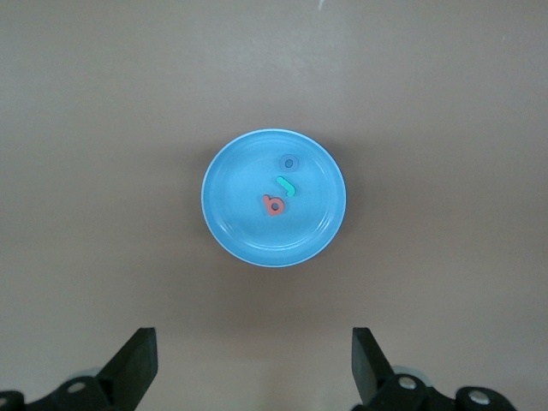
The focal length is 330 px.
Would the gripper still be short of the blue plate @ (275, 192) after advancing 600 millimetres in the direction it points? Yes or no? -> No
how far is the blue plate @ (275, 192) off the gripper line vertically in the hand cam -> Moving 59 millimetres up aligns it.
